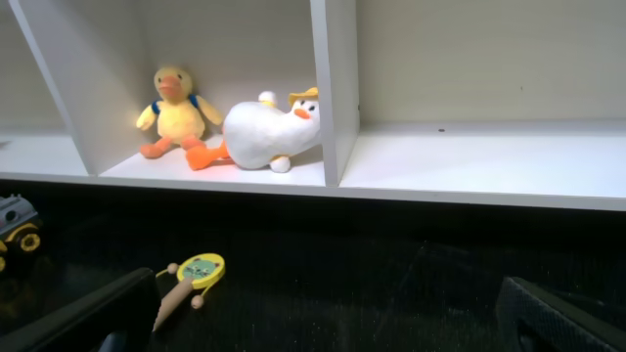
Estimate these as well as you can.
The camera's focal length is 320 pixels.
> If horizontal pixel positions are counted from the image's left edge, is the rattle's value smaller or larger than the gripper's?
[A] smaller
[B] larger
A
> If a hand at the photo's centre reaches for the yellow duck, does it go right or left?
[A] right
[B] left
B
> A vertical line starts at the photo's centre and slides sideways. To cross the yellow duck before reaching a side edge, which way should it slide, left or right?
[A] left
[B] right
A
